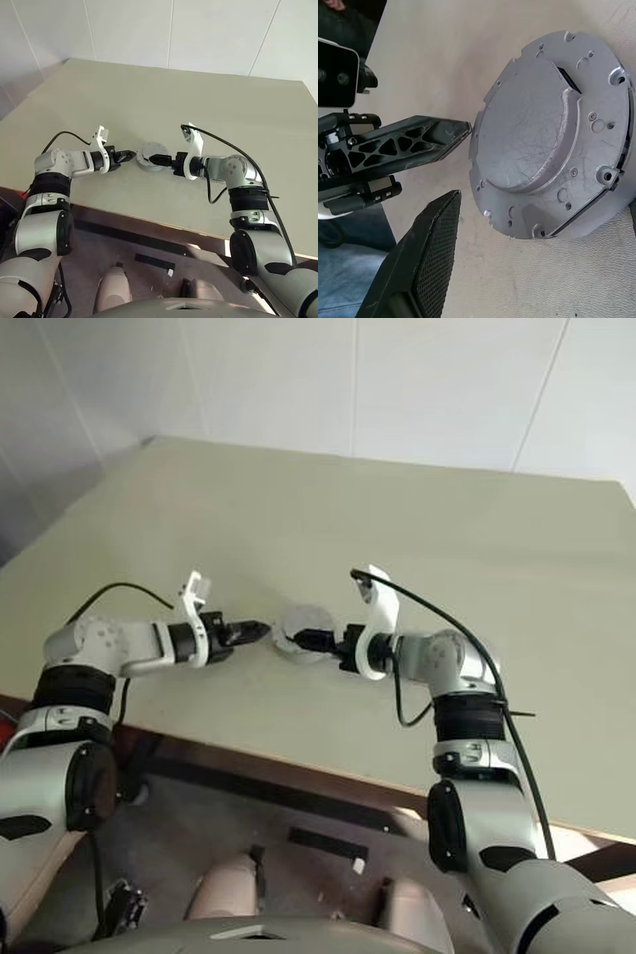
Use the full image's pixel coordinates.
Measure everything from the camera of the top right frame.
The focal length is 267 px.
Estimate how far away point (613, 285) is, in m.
0.108
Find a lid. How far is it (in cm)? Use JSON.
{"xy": [553, 128], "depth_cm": 9.5}
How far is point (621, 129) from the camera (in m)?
0.083
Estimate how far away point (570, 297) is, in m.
0.121
